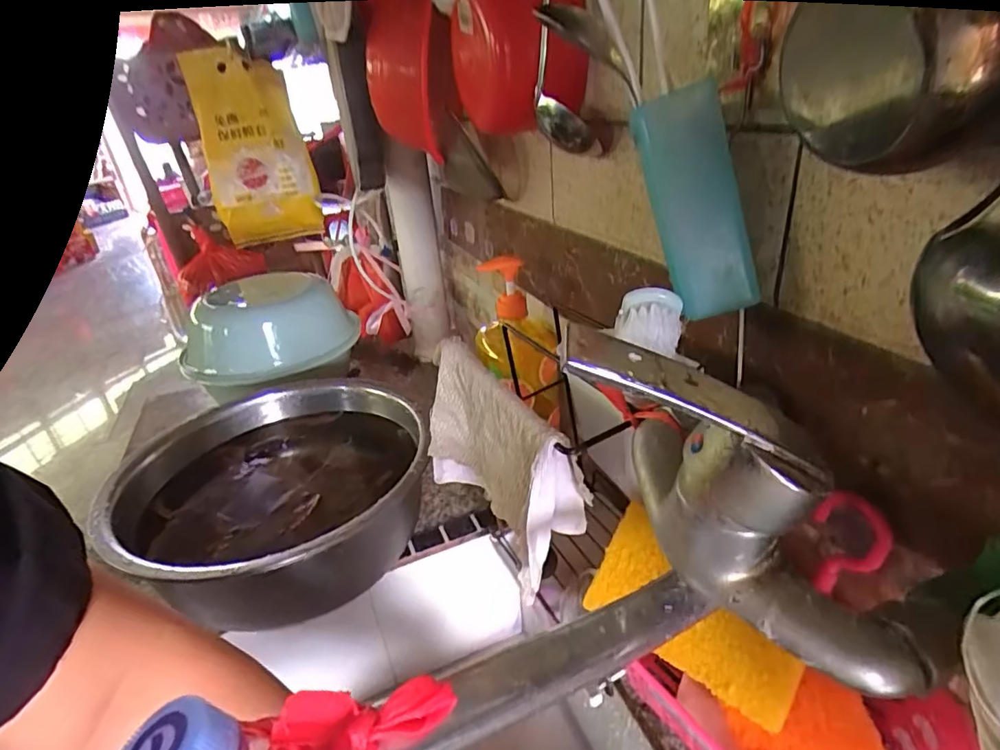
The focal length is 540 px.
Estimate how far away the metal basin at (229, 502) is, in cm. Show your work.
Endpoints: (91, 543), (428, 443)
True span: about 40.3 cm
Span in pixels = sqrt((428 - 91)^2 + (543 - 443)^2) = 352 px
Distance = focal length * true span / span in pixels = 540 * 40.3 / 352 = 61.8 cm
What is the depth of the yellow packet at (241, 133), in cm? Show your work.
Endpoints: (223, 45), (273, 243)
True span: about 42.8 cm
Span in pixels = sqrt((273 - 223)^2 + (243 - 45)^2) = 204 px
Distance = focal length * true span / span in pixels = 540 * 42.8 / 204 = 113.3 cm
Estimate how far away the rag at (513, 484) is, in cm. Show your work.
Endpoints: (442, 339), (583, 534)
True span: about 18.3 cm
Span in pixels = sqrt((583 - 442)^2 + (534 - 339)^2) = 241 px
Distance = focal length * true span / span in pixels = 540 * 18.3 / 241 = 41.0 cm
